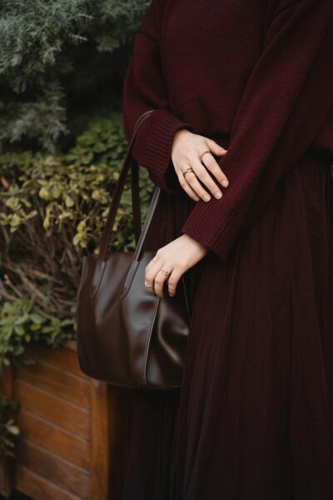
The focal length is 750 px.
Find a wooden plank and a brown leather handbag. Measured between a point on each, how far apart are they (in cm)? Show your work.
Wooden plank: pixel (53, 408), depth ≈ 202.1 cm
Brown leather handbag: pixel (129, 307), depth ≈ 152.5 cm
Offset across the image ≈ 38.6 cm
Depth offset = 202.1 − 152.5 = 49.6 cm
Straight-line distance = √(offset across the image² + depth offset²) = √(38.6² + 49.6²) = 62.8 cm
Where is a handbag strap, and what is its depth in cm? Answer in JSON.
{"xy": [134, 196], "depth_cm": 167.0}
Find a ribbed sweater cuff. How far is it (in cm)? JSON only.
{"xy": [160, 148], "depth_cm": 150.9}
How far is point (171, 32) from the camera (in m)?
1.54
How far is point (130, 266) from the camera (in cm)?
155.8
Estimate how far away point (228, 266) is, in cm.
145.6
